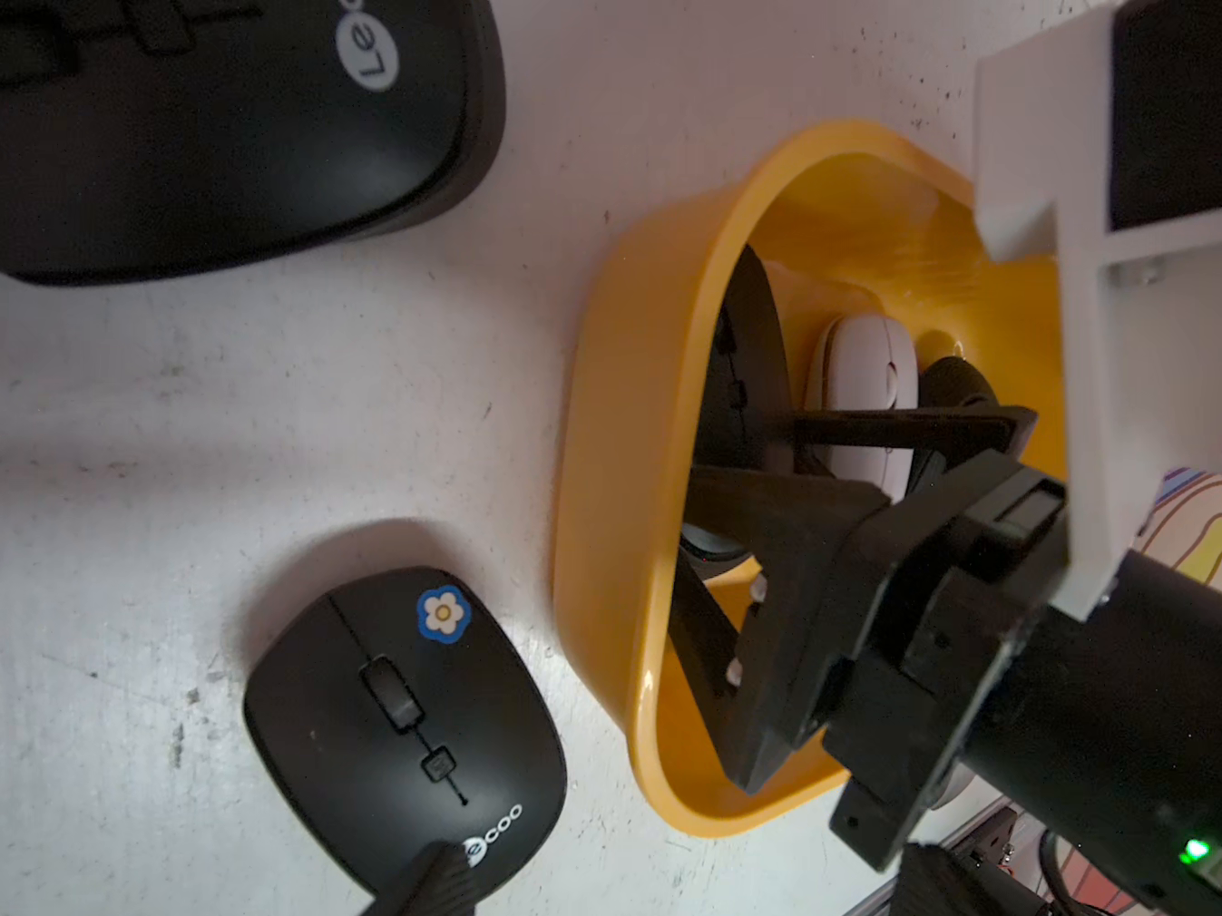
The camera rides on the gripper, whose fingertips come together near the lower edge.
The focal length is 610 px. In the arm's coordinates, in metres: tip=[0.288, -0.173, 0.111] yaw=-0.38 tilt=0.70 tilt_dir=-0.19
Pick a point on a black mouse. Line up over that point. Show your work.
Black mouse: at (395, 712)
Where the gripper would land: (483, 668)
Error right in the image ≈ -0.021 m
Error up in the image ≈ -0.002 m
Image right, in the arm's axes = (cos(yaw), sin(yaw)) = (cos(-0.38), sin(-0.38)) = (0.929, -0.371)
Image up, in the arm's axes = (-sin(yaw), cos(yaw)) = (0.371, 0.929)
Move = error right · image right + error up · image up = -0.021 · (0.929, -0.371) + (-0.002) · (0.371, 0.929) = (-0.020, 0.006) m
Goal = tip + move = (0.288, -0.173) + (-0.020, 0.006) = (0.268, -0.167) m
Distance to move = √((-0.020)² + 0.006²) = 0.021 m
Already lined up (within 0.02 m)? 0.021 ≥ 0.02, so no
